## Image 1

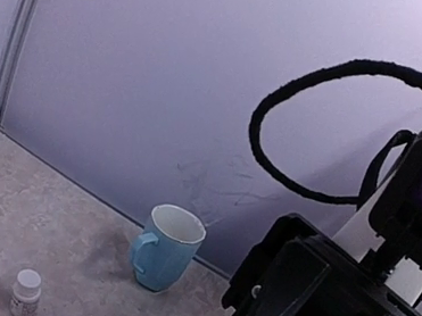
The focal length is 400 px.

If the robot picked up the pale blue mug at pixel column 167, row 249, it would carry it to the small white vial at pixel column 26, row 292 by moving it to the left in the frame.
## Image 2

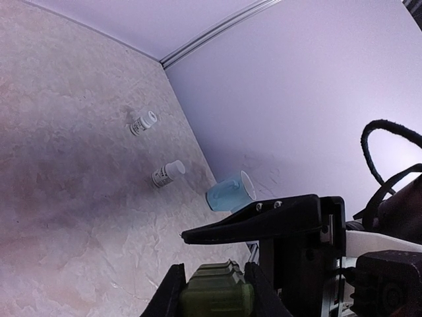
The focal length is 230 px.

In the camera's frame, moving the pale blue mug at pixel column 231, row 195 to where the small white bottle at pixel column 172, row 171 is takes 119 millimetres to the left, 65 millimetres up and 141 millimetres back.
